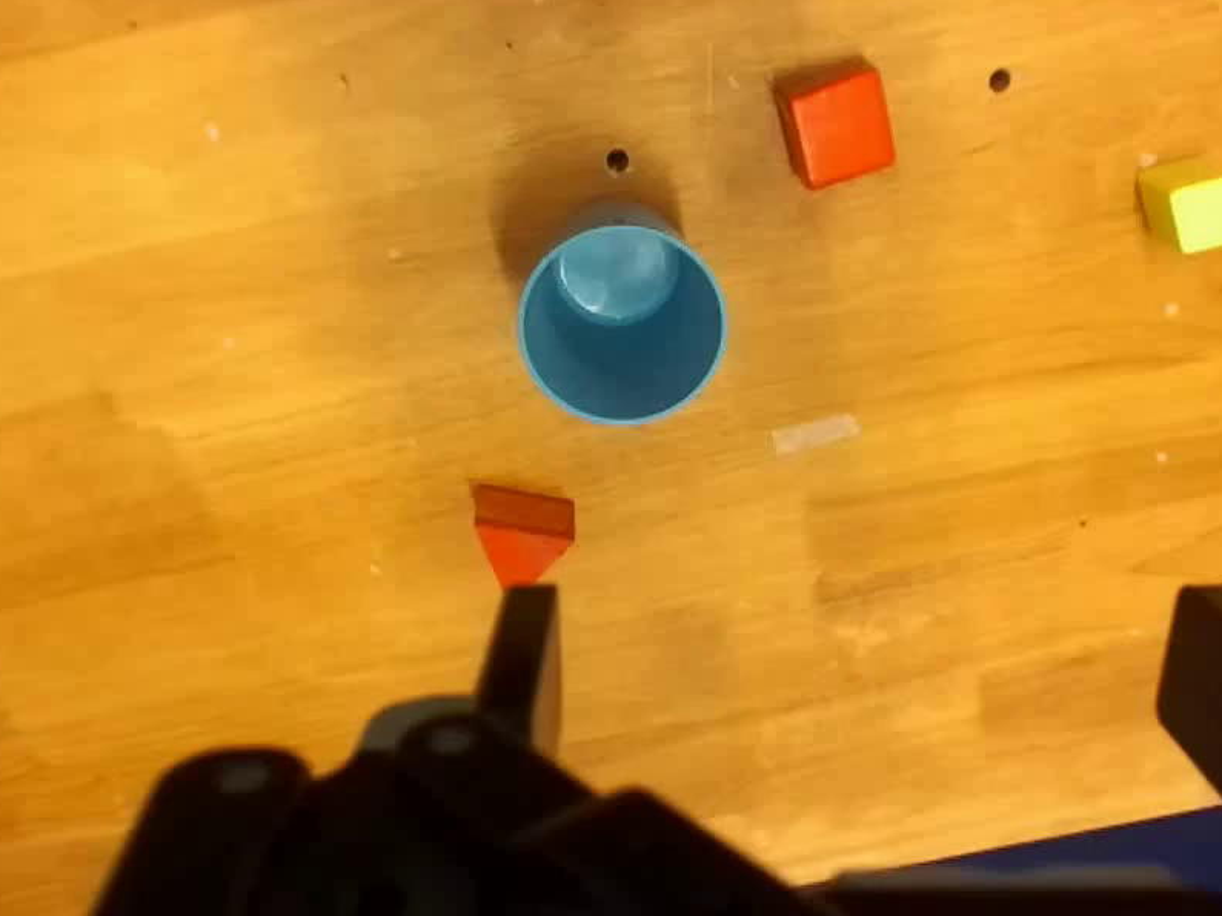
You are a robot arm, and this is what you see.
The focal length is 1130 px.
How wide should I open the fingers to get around the red block seen at <840, 148>? A rough figure will do.
Answer: 42 millimetres.
Compute the norm of the vector from the yellow block seen at <1195, 199> to the blue cup seen at <621, 325>. A rough figure will do.
Answer: 257 millimetres.
Give the depth of the red block seen at <840, 148> relative to the camera. A rough figure will do.
Answer: 465 millimetres.
